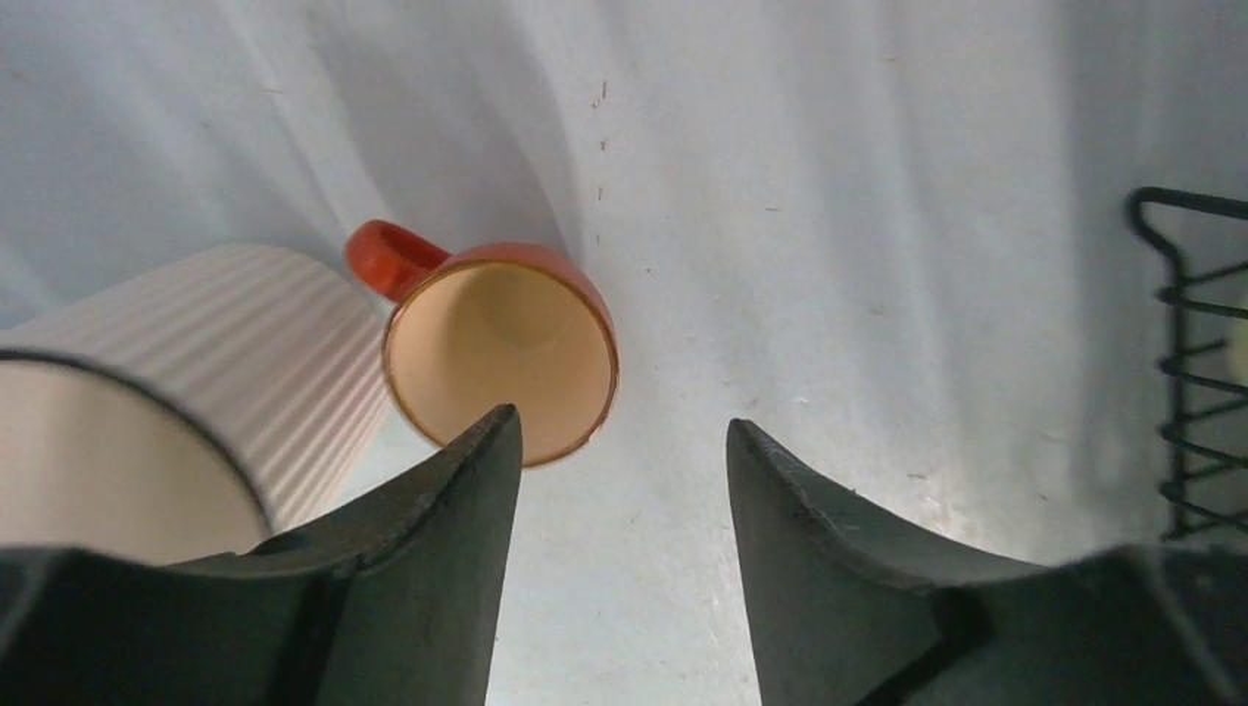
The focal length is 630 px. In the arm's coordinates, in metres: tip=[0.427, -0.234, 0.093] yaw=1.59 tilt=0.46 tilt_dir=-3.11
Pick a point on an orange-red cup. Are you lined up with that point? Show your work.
Orange-red cup: pixel (501, 334)
Going straight down, the gripper lands at: (622, 376)
Error right in the picture ≈ -0.043 m
Error up in the picture ≈ -0.006 m (measured in the arm's xy plane; from this camera angle, the point appears above the landing spot)
Picture right, in the arm's axes = (cos(yaw), sin(yaw)) = (cos(1.59), sin(1.59)) = (-0.019, 1.000)
Picture up, in the arm's axes = (-sin(yaw), cos(yaw)) = (-1.000, -0.019)
Move = error right × picture right + error up × picture up = -0.043 × (-0.019, 1.000) + (-0.006) × (-1.000, -0.019) = (0.007, -0.043) m
New position = tip + move = (0.427, -0.234) + (0.007, -0.043) = (0.434, -0.277) m
Length of the move = √(0.007² + (-0.043)²) = 0.044 m
Lined up (within 0.02 m)? 0.044 ≥ 0.02, so no
